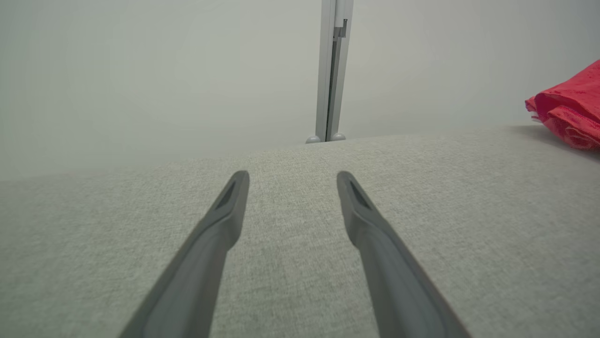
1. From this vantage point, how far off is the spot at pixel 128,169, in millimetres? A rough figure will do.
It's roughly 238mm from the lens.
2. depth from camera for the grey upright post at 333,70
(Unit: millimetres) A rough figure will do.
Approximately 553mm.
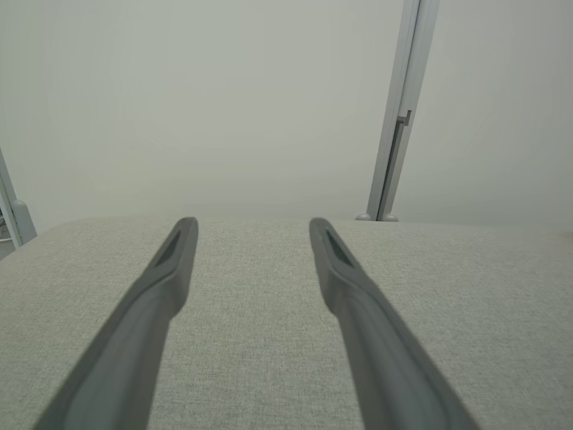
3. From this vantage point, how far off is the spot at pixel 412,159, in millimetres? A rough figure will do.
It's roughly 744mm from the lens.
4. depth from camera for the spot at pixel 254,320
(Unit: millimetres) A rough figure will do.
Approximately 274mm.
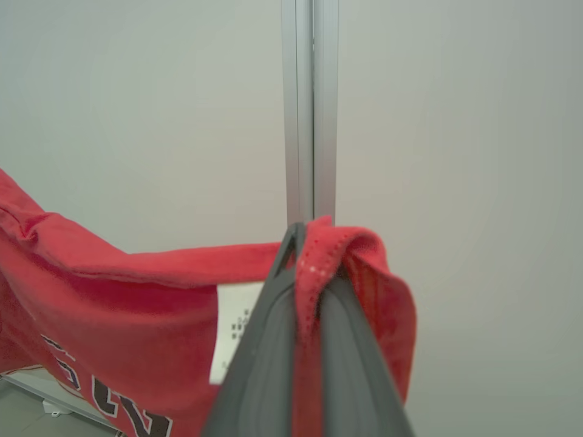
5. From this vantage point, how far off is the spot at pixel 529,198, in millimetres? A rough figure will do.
It's roughly 332mm from the lens.
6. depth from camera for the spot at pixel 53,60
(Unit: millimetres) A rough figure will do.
Approximately 526mm.
